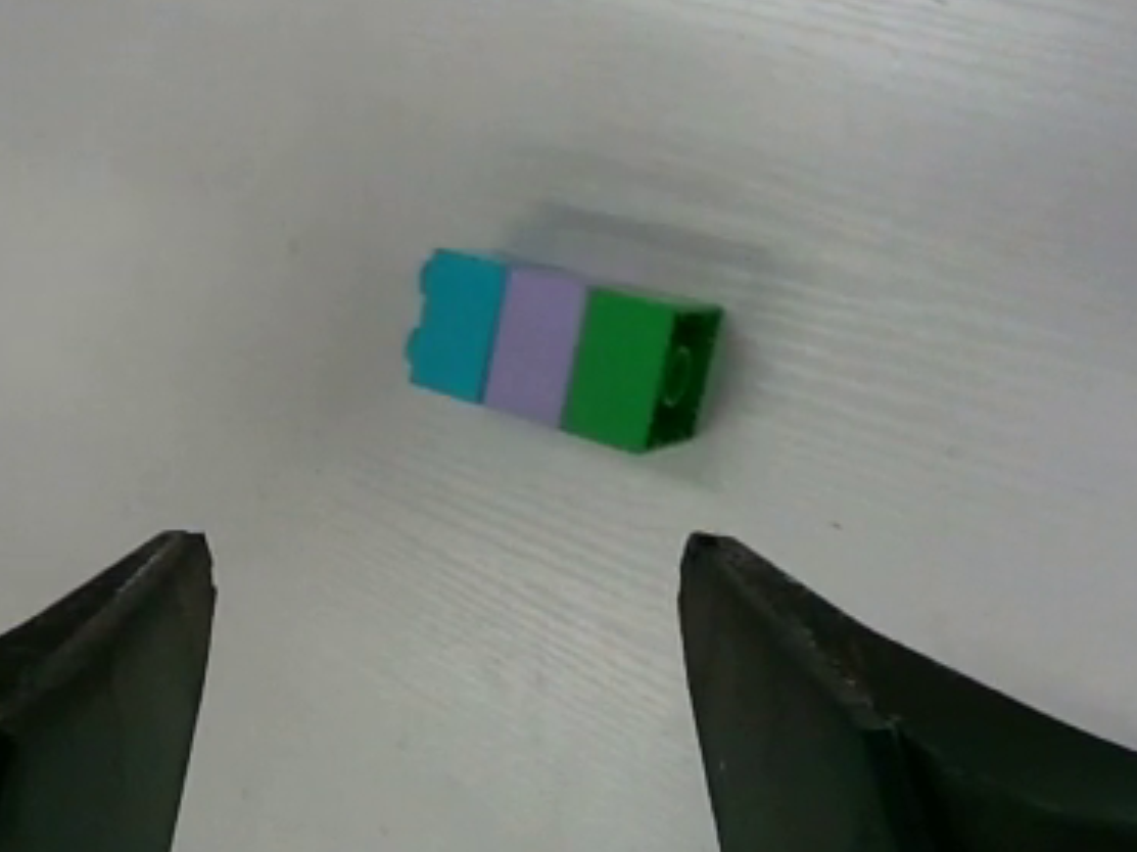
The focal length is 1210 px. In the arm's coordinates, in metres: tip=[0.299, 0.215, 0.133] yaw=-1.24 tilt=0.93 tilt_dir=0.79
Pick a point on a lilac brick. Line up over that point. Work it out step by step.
Lilac brick: pixel (543, 311)
Where the gripper would land: (759, 455)
Offset right in the picture ≈ -0.037 m
Offset up in the picture ≈ 0.032 m
Picture right, in the arm's axes = (cos(yaw), sin(yaw)) = (cos(-1.24), sin(-1.24)) = (0.325, -0.946)
Picture up, in the arm's axes = (-sin(yaw), cos(yaw)) = (0.946, 0.325)
Move = offset right × picture right + offset up × picture up = -0.037 × (0.325, -0.946) + 0.032 × (0.946, 0.325) = (0.018, 0.045) m
Target = tip + move = (0.299, 0.215) + (0.018, 0.045) = (0.317, 0.260) m
Distance to move = √(0.018² + 0.045²) = 0.048 m
Already lined up (within 0.02 m)? 0.048 ≥ 0.02, so no
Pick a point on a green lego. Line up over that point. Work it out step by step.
Green lego: pixel (645, 357)
Where the gripper would land: (759, 455)
Offset right in the picture ≈ -0.014 m
Offset up in the picture ≈ 0.022 m
Picture right, in the arm's axes = (cos(yaw), sin(yaw)) = (cos(-1.24), sin(-1.24)) = (0.325, -0.946)
Picture up, in the arm's axes = (-sin(yaw), cos(yaw)) = (0.946, 0.325)
Move = offset right × picture right + offset up × picture up = -0.014 × (0.325, -0.946) + 0.022 × (0.946, 0.325) = (0.016, 0.020) m
Target = tip + move = (0.299, 0.215) + (0.016, 0.020) = (0.315, 0.235) m
Distance to move = √(0.016² + 0.020²) = 0.026 m
Already lined up (within 0.02 m)? 0.026 ≥ 0.02, so no
